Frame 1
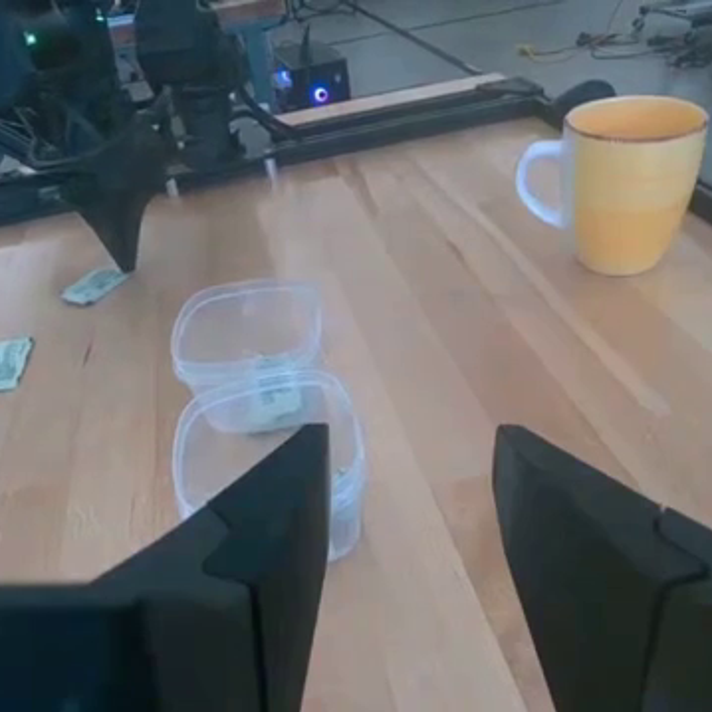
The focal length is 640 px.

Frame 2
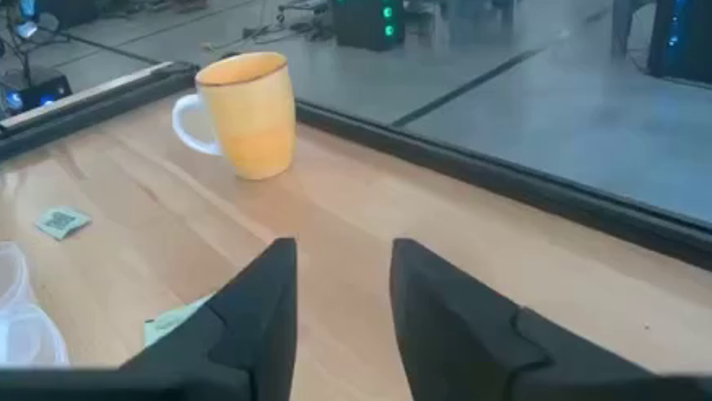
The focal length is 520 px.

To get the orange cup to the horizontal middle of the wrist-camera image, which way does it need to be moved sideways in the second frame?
Right.
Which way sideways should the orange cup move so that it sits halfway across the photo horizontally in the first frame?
Left.
